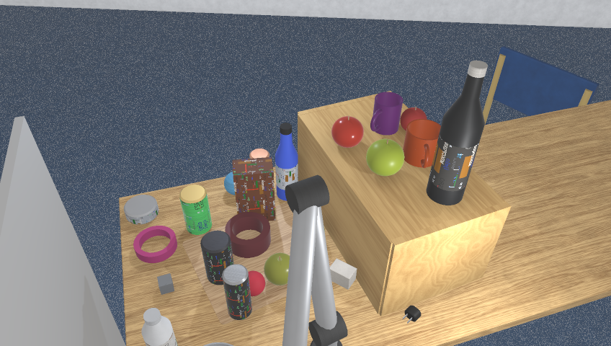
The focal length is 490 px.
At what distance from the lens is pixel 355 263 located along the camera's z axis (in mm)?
1130

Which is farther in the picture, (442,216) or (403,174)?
(403,174)

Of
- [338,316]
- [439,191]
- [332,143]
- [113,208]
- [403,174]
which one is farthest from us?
[113,208]

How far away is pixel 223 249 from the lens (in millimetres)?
1059

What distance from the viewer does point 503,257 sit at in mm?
1203

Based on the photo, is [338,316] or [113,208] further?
[113,208]

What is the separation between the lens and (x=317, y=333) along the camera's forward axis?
901mm

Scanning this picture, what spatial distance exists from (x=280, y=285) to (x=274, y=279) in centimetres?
4.5

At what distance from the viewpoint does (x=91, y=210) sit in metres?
2.52

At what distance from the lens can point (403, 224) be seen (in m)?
0.96

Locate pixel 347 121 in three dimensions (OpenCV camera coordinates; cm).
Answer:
(9.6, -11.7, 110.8)

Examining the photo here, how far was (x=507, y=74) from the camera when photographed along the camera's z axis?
213.8 centimetres

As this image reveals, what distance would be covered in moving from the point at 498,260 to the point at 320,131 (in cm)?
54.1

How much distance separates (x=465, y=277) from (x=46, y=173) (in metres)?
1.05

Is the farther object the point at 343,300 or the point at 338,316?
the point at 343,300

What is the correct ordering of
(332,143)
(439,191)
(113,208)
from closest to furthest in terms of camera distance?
(439,191) → (332,143) → (113,208)

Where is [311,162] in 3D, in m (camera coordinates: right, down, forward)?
(0.016, -0.027, 1.243)

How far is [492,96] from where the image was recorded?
223.8 centimetres

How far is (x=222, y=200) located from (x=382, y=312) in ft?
1.77

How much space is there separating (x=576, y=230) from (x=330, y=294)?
0.77 m

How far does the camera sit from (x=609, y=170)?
1.46 metres

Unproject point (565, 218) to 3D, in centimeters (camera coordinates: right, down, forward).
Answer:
(69.6, 12.3, 130.6)

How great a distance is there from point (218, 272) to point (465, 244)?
1.782ft
